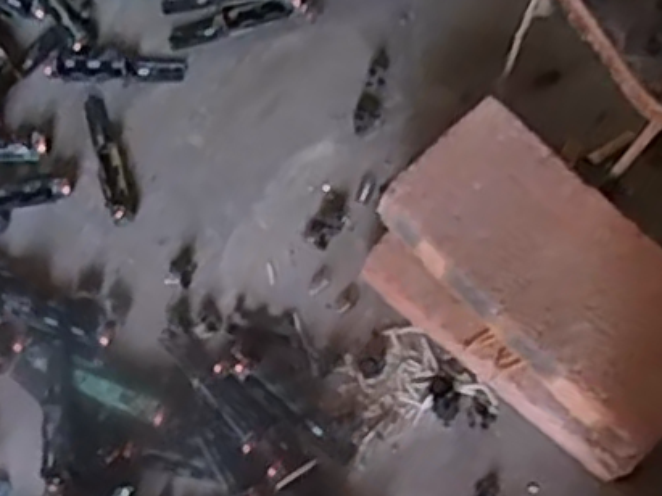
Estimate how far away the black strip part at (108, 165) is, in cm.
72.9
